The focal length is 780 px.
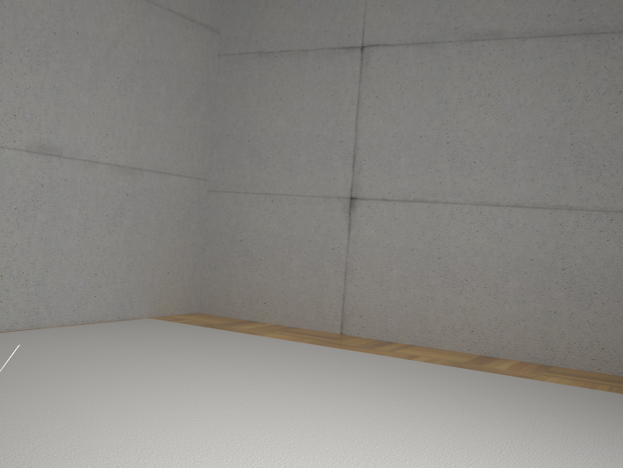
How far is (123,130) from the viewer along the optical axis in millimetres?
5821

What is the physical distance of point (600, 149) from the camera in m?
5.41

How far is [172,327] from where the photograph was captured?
5833 mm

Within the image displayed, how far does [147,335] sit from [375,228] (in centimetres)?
198

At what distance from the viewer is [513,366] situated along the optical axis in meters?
5.33

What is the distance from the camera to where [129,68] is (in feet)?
19.1

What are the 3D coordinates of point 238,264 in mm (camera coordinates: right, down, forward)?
(-636, 265, 6703)

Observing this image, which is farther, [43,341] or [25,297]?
[25,297]

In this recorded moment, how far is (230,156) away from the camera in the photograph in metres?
6.78

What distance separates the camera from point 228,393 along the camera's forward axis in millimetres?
3707

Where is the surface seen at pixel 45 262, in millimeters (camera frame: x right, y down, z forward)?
(-1821, 193, 5215)

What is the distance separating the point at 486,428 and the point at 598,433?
1.72ft

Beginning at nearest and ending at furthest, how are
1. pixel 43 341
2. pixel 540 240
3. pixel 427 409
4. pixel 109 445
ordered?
1. pixel 109 445
2. pixel 427 409
3. pixel 43 341
4. pixel 540 240

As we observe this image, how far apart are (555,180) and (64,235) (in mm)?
3465

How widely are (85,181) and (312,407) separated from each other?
9.14ft

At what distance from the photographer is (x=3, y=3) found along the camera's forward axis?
15.5 feet

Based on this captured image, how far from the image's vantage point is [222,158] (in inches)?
268

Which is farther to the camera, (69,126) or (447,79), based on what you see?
(447,79)

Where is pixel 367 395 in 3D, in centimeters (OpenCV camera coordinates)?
(28, 81, 395)

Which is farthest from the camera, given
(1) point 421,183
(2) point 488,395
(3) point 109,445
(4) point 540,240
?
(1) point 421,183

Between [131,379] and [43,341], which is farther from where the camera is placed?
[43,341]

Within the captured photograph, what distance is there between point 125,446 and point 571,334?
367cm

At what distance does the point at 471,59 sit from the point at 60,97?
3.00 metres
